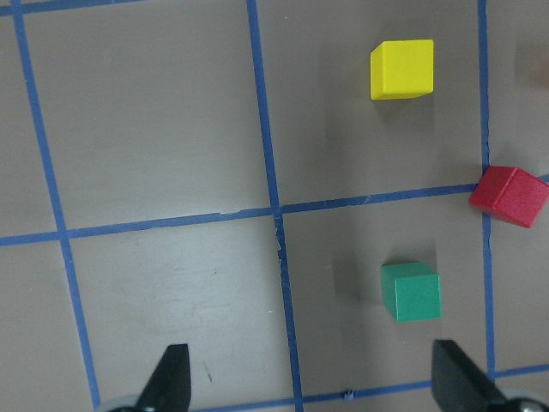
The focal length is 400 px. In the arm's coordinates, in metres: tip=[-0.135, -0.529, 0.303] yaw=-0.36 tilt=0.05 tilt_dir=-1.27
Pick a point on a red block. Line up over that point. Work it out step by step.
Red block: pixel (511, 195)
Where the gripper would land: (279, 220)
Offset right in the picture ~ 0.237 m
Offset up in the picture ~ 0.031 m
Picture right, in the arm's axes = (cos(yaw), sin(yaw)) = (cos(-0.36), sin(-0.36)) = (0.936, -0.352)
Picture up, in the arm's axes = (-sin(yaw), cos(yaw)) = (0.352, 0.936)
Move = offset right * picture right + offset up * picture up = 0.237 * (0.936, -0.352) + 0.031 * (0.352, 0.936) = (0.233, -0.054) m
New position = tip + move = (-0.135, -0.529) + (0.233, -0.054) = (0.098, -0.583) m
Distance to move = sqrt(0.233**2 + (-0.054)**2) = 0.239 m
Lined up to begin with (within 0.02 m)? 0.239 >= 0.02, so no
